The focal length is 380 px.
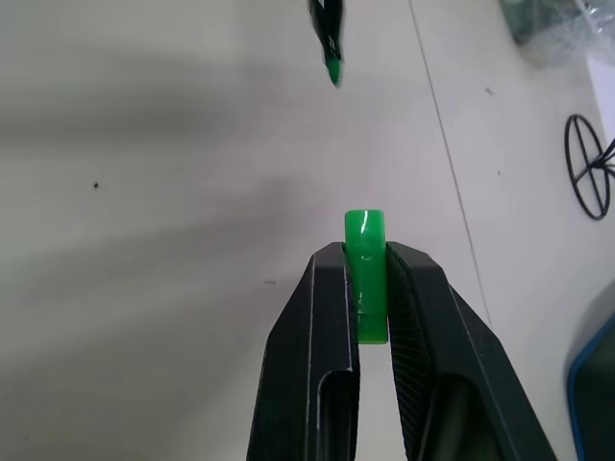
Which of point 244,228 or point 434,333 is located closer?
point 434,333

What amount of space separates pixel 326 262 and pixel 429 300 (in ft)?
0.074

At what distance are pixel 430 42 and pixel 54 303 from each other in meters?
0.322

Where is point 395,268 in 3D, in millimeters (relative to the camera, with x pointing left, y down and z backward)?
(-20, 8, -82)

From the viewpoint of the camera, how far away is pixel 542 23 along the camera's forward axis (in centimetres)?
38.6

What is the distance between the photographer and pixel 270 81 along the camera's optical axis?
189mm

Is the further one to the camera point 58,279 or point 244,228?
point 244,228

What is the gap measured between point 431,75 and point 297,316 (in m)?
0.293

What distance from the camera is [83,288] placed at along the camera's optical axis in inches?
4.90

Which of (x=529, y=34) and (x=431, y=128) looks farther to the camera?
(x=529, y=34)

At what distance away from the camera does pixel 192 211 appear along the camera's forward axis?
15.3 cm

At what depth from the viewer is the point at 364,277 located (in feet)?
0.297

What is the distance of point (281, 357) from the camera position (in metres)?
0.062

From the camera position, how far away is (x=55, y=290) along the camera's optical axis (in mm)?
120

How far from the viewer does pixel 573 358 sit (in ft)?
1.252

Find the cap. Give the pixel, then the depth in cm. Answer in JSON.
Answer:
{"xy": [365, 252], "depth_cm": 9.3}

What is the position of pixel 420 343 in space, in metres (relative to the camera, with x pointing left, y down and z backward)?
(-0.020, 0.019, -0.064)

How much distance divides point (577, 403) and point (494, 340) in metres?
0.349
